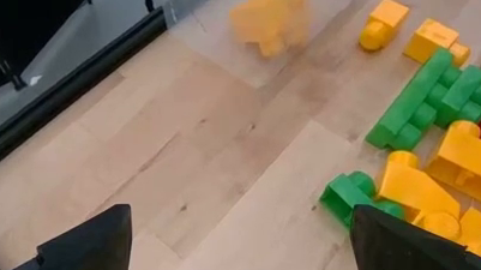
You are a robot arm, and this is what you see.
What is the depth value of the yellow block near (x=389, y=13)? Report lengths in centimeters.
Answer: 42.6cm.
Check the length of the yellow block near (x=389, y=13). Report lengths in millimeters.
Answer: 61mm, roughly.
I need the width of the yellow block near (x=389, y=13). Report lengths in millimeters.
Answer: Best guess: 34mm.
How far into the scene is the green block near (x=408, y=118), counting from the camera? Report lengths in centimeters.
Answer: I'd estimate 35.8cm.
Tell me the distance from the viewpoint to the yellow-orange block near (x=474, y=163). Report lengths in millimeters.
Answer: Around 333mm.
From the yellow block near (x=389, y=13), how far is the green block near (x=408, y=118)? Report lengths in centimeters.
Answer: Roughly 14.2cm.
